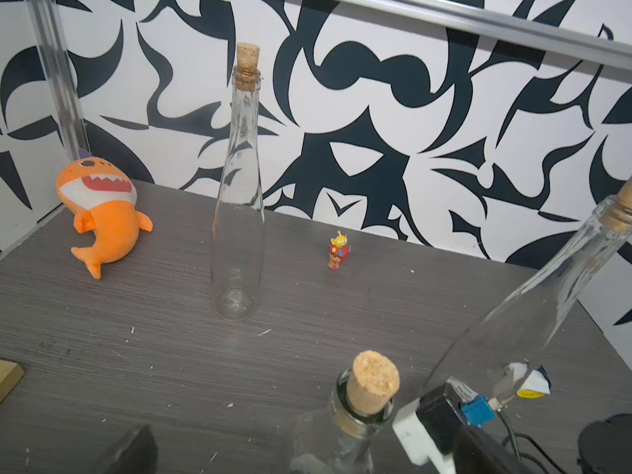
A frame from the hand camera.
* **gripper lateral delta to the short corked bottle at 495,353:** 0.20 m to the right
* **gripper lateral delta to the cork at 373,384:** 0.03 m to the right
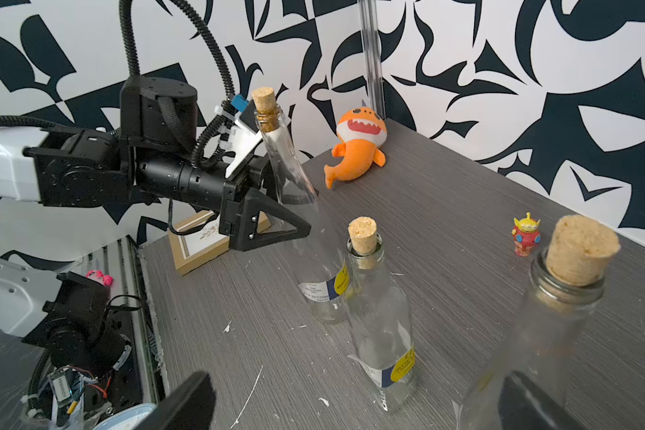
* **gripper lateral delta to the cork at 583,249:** 0.08 m to the right
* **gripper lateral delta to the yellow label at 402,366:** 0.04 m to the right
